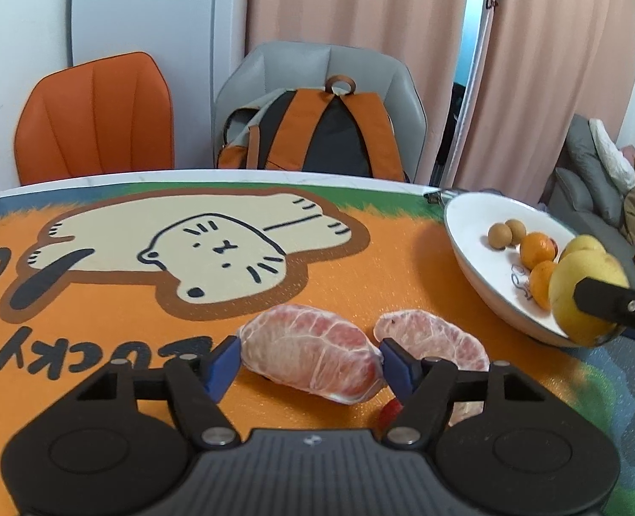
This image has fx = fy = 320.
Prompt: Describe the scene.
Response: A black gripper with blue fingertips is at a table with a colourful cartoon cover, around a pale pink, veined item that looks like peeled citrus, with a similar piece nearby. A white bowl of fruit sits to the right. Behind the table are an orange chair, a grey chair with a backpack on it, and pink curtains.

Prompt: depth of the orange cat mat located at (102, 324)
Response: around 0.177 m

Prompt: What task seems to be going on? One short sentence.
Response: The gripper seems to be picking up a pale pink, fruit-like item from the table.

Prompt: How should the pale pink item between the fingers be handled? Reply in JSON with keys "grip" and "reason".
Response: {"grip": "gentle, even pressure from both sides", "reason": "it looks soft and could be squashed or torn"}

